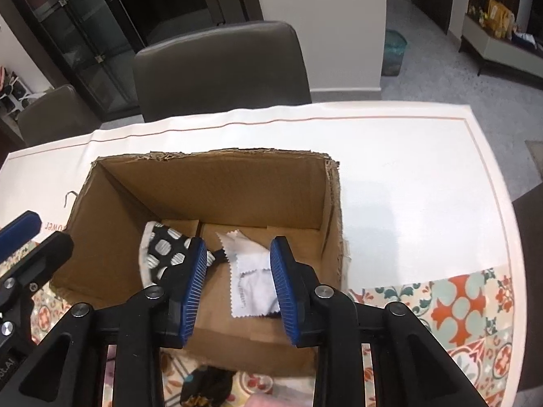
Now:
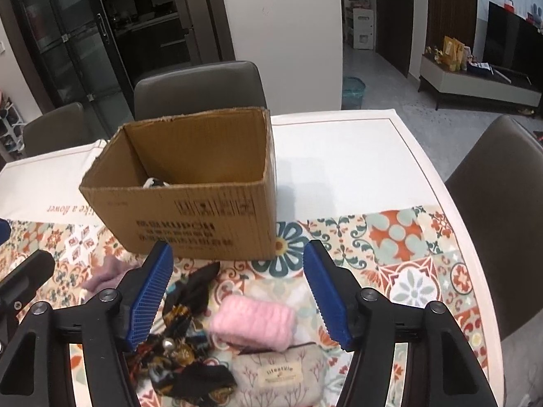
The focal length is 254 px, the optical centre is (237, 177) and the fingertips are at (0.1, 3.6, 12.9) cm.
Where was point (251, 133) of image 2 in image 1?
[302, 184]
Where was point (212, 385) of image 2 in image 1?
out of view
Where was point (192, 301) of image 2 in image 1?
[213, 394]
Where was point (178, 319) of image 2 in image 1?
out of view
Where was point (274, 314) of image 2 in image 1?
out of view
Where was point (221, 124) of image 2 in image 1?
[251, 168]
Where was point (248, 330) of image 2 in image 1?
out of view
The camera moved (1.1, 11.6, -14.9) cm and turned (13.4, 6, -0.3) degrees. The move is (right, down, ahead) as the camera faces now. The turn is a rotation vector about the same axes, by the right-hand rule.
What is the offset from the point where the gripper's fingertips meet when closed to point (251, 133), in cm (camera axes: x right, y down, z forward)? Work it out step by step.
In image 1: (302, 184)
Lens distortion: small
Without the rotation = (302, 184) rotated by (-13.4, -6, 0.3) degrees = (276, 244)
Parallax in y = 244 - 133 = 111 px
Pixels from centre = 244 - 177 = 67 px
Depth = (focal length × move down - pixels from centre × move ahead) / parallax = (254 × 11.6 - 67 × (-14.9)) / 111 = (2946.4 - (-998.3)) / 111 = 3944.7 / 111 = 35.5 cm
Right of the camera = (x - centre x) × depth / focal length = (251 - 237) × 35.5 / 254 = 2.0 cm
Down from the camera = (y - centre y) × depth / focal length = (133 - 177) × 35.5 / 254 = -6.1 cm
From the fingertips = (right, down, depth) - fingertips = (2.0, -6.1, 35.5) - (0.1, 3.6, 12.9) = (1.9, -9.7, 22.6) cm
Between the fingers? no
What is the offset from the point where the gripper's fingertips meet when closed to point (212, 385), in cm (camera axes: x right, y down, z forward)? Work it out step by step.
In image 1: out of view, so can't triangulate
Depth ≈ 18.6 cm
Right of the camera ≈ -2.5 cm
Down from the camera ≈ 20.3 cm
From the fingertips = (right, down, depth) - fingertips = (-2.5, 20.3, 18.6) - (0.1, 3.6, 12.9) = (-2.6, 16.7, 5.7) cm
Between the fingers? no
